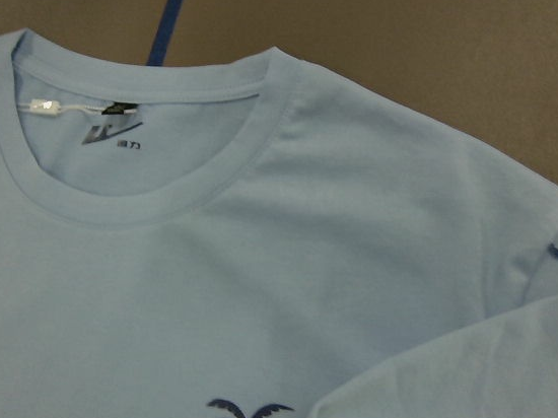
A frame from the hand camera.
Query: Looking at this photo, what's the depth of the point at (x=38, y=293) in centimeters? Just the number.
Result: 24.4
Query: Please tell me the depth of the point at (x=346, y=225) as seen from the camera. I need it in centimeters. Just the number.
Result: 23.2
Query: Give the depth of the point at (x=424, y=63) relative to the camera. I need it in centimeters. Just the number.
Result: 25.0
